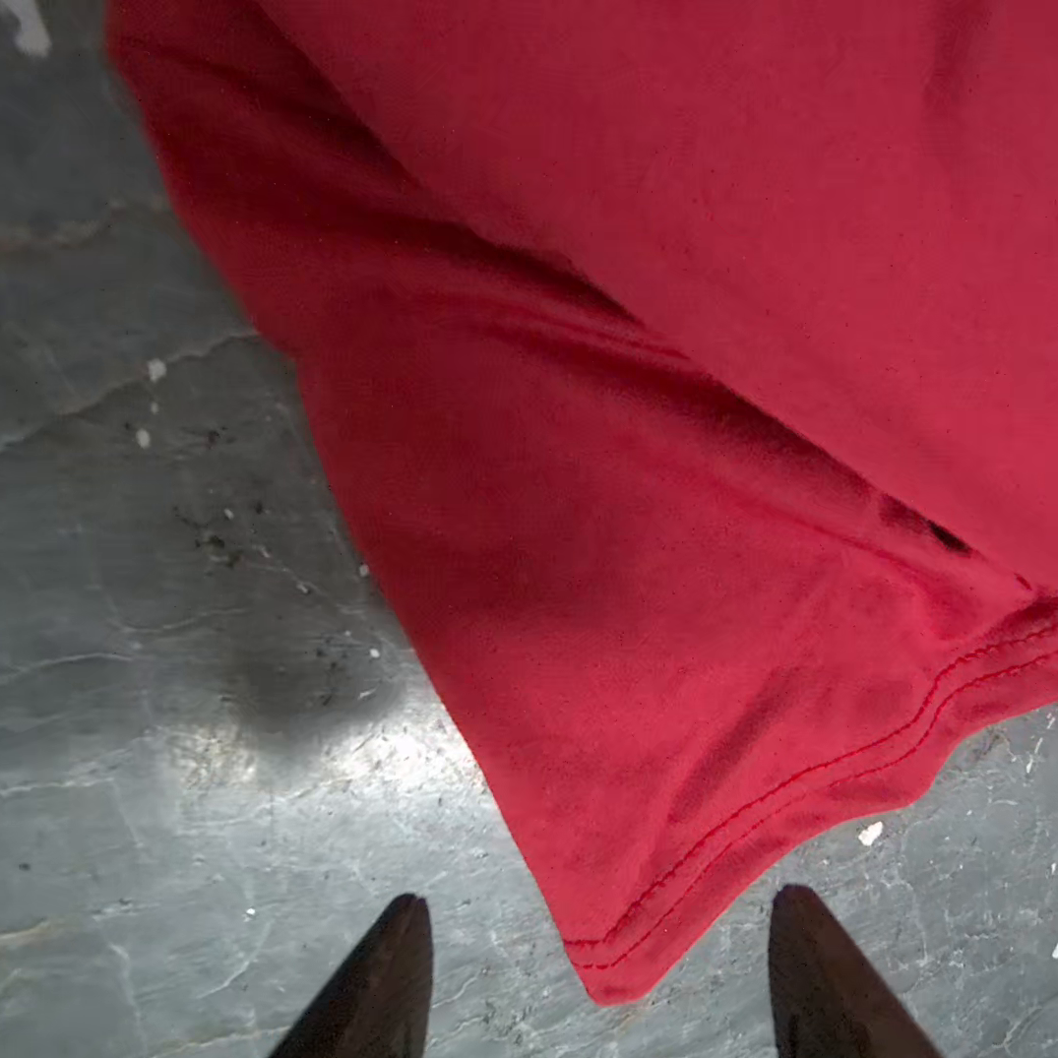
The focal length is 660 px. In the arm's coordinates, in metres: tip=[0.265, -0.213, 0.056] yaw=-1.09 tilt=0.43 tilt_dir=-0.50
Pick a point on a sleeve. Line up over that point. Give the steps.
Sleeve: pixel (681, 778)
Where the gripper would land: (521, 790)
Gap right in the picture ≈ 0.036 m
Gap up in the picture ≈ -0.005 m
Picture right, in the arm's axes = (cos(yaw), sin(yaw)) = (cos(-1.09), sin(-1.09)) = (0.462, -0.887)
Picture up, in the arm's axes = (-sin(yaw), cos(yaw)) = (0.887, 0.462)
Move = gap right · picture right + gap up · picture up = 0.036 · (0.462, -0.887) + (-0.005) · (0.887, 0.462) = (0.012, -0.034) m
Target = tip + move = (0.265, -0.213) + (0.012, -0.034) = (0.277, -0.247) m
Distance to move = √(0.012² + (-0.034)²) = 0.036 m
Lined up before moving (within 0.02 m)? 0.036 ≥ 0.02, so no
